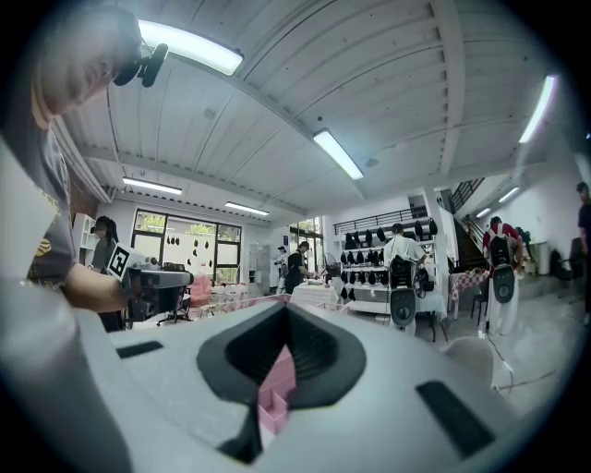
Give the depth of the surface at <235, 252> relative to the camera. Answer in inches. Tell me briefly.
From where the picture was taken, the surface at <235, 252> is about 190.4 inches away.

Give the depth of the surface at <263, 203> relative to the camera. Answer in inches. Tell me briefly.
From where the picture was taken, the surface at <263, 203> is about 149.5 inches away.

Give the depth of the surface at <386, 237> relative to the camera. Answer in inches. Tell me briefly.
From where the picture was taken, the surface at <386, 237> is about 95.8 inches away.

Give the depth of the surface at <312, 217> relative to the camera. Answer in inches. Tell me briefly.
From where the picture was taken, the surface at <312, 217> is about 172.3 inches away.

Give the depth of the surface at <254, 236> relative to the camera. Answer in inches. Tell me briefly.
From where the picture was taken, the surface at <254, 236> is about 203.1 inches away.

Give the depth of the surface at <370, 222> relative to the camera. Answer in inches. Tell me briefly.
From where the picture was taken, the surface at <370, 222> is about 307.2 inches away.

